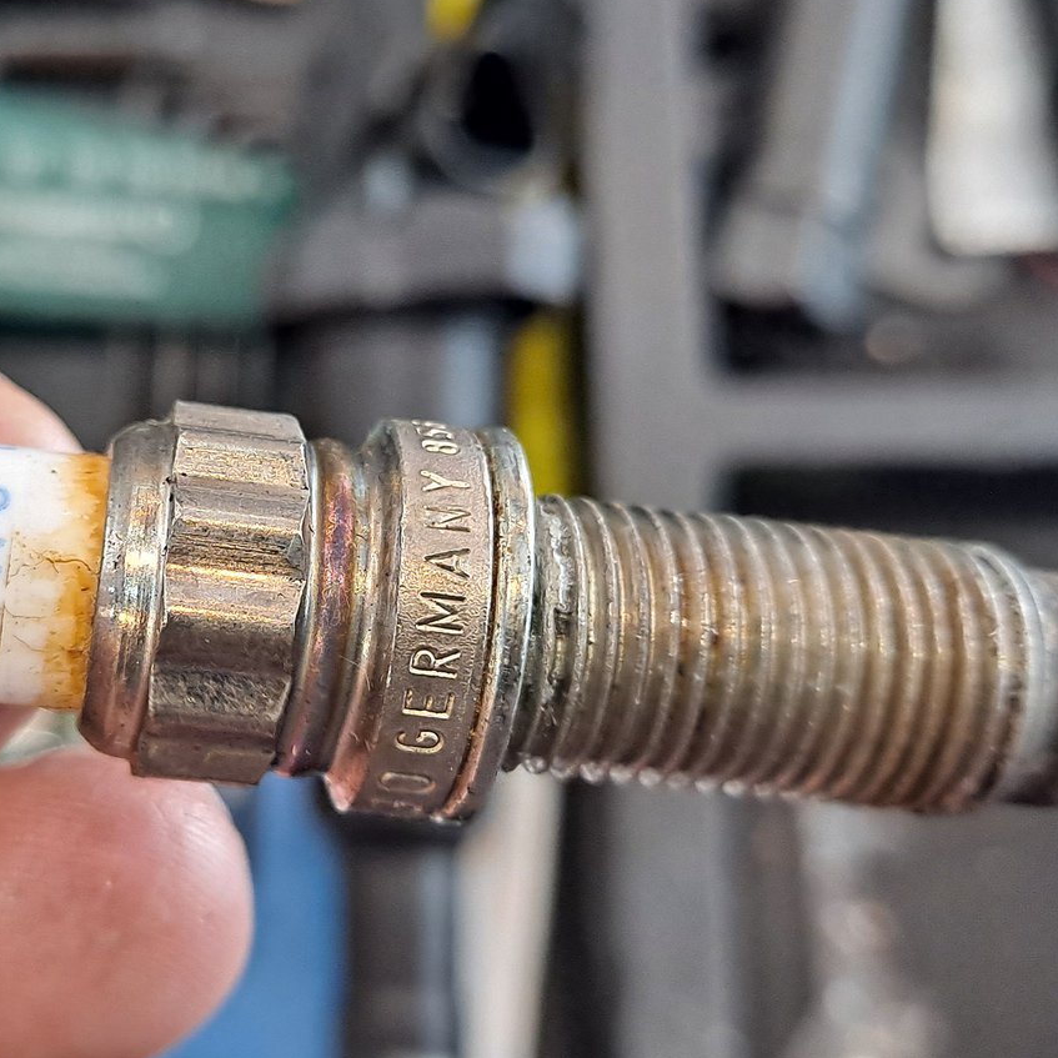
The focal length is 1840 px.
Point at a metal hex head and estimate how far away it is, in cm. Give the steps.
Pixel: (200, 592)
Opposite edges: (177, 775), (221, 407)
Size in pixels = sqrt((221 - 177)^2 + (775 - 407)^2) = 371 px
Actual size: about 1.5 cm
Distance = focal length * actual size / size in pixels = 1840 * 1.5 / 371 = 7.4 cm
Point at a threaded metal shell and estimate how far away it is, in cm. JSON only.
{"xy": [780, 657], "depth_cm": 8.0}
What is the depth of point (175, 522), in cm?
7.2
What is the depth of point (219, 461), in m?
0.07
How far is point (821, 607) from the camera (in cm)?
8.1
